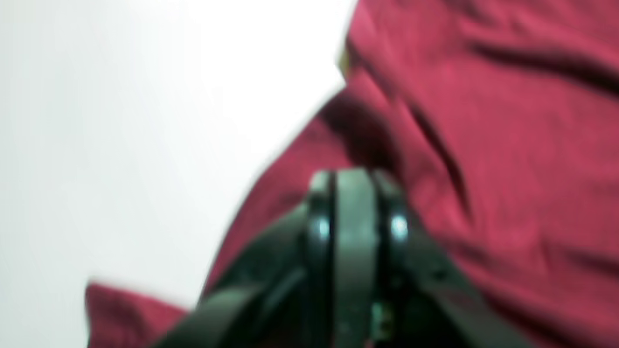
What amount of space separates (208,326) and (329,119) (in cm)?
16.6

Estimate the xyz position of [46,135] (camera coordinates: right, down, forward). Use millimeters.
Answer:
(-126, -18, 243)

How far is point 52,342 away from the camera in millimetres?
218

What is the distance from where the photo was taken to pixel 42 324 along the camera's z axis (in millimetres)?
221

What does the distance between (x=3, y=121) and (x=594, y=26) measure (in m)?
0.285

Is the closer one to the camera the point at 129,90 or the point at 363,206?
the point at 363,206

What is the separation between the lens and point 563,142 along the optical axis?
0.702ft

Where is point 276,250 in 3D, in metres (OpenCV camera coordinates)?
(-0.006, 0.015, 0.093)

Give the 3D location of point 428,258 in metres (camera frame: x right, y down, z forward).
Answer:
(0.023, 0.016, 0.090)

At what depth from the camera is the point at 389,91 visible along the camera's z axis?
0.226 metres

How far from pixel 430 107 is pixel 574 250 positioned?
3.58 inches

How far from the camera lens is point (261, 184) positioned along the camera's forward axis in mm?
225

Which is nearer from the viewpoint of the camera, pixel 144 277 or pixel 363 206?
pixel 363 206

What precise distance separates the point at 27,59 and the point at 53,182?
0.065 meters

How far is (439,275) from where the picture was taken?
85mm

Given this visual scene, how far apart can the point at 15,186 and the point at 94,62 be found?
0.071m

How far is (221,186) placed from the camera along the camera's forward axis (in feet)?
0.746

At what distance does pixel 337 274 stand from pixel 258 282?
0.059 ft

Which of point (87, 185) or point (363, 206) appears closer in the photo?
point (363, 206)

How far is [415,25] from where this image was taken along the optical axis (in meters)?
0.230

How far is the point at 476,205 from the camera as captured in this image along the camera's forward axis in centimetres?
20.9
